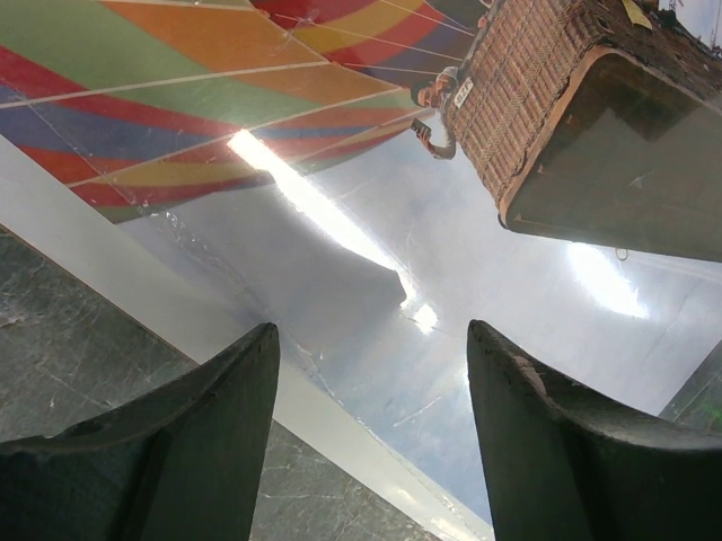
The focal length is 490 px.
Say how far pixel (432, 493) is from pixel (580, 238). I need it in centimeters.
approximately 11.8 cm
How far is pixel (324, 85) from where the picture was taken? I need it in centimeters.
approximately 14.1 cm
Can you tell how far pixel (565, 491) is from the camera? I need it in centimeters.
approximately 6.9 cm
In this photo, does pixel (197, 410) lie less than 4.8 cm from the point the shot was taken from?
no
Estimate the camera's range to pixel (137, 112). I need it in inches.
approximately 4.9 in
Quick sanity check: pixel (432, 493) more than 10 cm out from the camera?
yes
